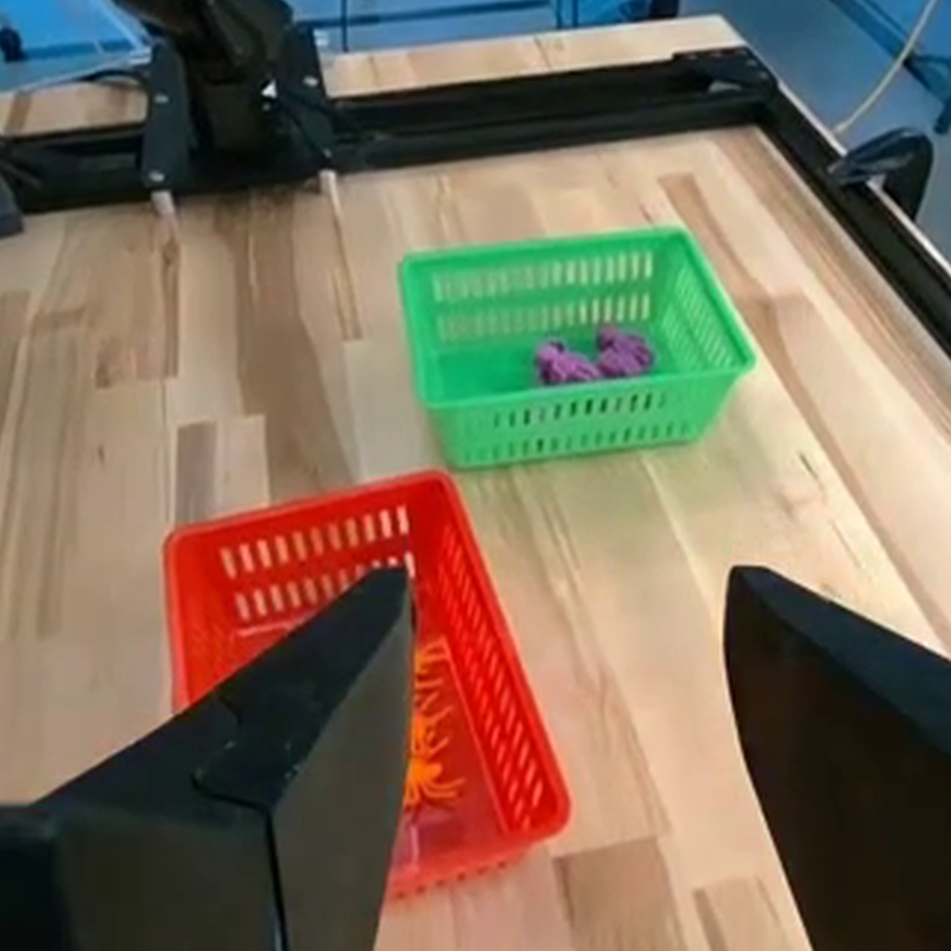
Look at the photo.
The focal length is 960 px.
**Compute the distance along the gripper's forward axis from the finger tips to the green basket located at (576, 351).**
405 mm in the pointing direction.

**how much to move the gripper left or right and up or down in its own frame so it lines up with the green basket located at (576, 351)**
It's 33 mm right and 81 mm down.

